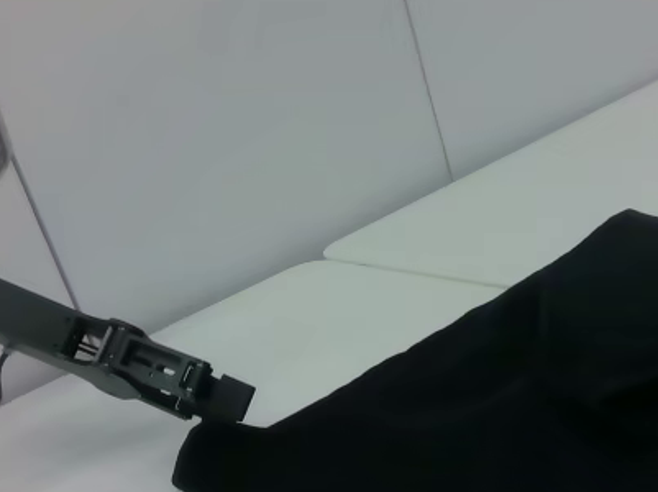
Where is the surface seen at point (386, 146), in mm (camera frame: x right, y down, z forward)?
(54, -93, 940)

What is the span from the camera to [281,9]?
2.845 ft

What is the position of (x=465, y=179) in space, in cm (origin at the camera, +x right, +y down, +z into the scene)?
(13.3, -6.5, 97.5)

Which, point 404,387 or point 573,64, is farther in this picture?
point 573,64

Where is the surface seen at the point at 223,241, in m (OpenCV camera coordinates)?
(-0.091, -0.004, 0.862)

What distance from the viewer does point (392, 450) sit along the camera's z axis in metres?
0.495

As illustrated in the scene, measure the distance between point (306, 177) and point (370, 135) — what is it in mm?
78

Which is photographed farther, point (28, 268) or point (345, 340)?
point (28, 268)

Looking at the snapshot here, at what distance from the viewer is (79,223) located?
2.608 ft

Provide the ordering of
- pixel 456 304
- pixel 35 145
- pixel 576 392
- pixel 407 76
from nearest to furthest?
pixel 576 392 < pixel 456 304 < pixel 35 145 < pixel 407 76

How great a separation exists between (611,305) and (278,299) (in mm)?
304

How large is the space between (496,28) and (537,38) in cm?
5.4

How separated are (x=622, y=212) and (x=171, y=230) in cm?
36.4

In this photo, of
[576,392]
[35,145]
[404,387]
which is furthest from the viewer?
[35,145]

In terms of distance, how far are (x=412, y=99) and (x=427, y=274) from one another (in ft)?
0.861

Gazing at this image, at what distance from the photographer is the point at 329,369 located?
0.626m

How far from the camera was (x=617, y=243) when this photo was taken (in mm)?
653

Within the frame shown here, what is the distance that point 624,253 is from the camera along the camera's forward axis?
0.637 metres

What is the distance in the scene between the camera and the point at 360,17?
0.908 meters

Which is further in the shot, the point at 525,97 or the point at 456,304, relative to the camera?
the point at 525,97

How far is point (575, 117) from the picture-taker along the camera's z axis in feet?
3.469

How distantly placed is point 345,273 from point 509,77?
0.321 m

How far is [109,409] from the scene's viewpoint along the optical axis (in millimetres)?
680
